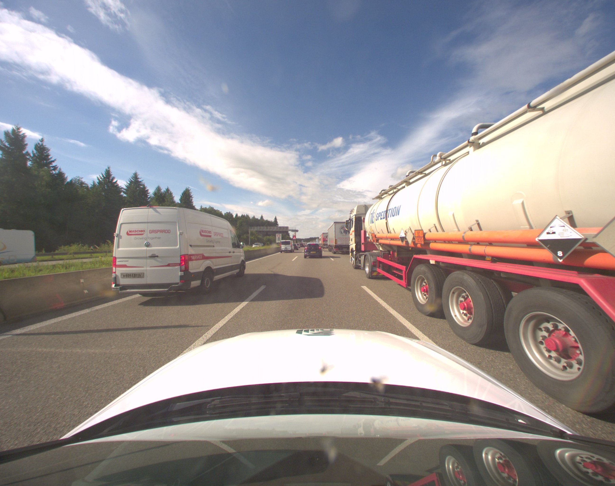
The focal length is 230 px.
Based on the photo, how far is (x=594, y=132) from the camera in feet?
6.56

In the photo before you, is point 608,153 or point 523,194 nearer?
point 608,153

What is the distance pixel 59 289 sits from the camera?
6.07 metres

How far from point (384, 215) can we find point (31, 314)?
9.61m

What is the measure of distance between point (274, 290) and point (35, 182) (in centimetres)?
7038

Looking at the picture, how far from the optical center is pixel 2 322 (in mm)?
4774

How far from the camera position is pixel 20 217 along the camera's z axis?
1765 inches

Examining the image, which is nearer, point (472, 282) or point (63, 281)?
point (472, 282)

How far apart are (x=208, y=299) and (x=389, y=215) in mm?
5877

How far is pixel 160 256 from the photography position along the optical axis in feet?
17.9

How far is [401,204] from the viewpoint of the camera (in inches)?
250

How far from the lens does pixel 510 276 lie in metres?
2.78

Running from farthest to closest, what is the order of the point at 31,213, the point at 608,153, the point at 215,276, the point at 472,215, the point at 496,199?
the point at 31,213 → the point at 215,276 → the point at 472,215 → the point at 496,199 → the point at 608,153

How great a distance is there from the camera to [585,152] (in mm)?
2050

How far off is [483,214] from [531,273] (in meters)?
1.22

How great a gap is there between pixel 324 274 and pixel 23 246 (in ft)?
63.7

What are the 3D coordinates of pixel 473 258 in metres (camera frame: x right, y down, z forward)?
(2.79, 0.28, 3.97)

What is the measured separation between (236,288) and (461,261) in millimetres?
6638

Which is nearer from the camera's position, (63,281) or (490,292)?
(490,292)

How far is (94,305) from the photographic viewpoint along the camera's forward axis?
233 inches

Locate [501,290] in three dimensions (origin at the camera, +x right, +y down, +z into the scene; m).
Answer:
(2.60, 0.66, 3.15)

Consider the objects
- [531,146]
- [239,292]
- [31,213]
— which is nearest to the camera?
[531,146]

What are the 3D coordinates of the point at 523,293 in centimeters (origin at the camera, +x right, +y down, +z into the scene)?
(229, 55, 249)
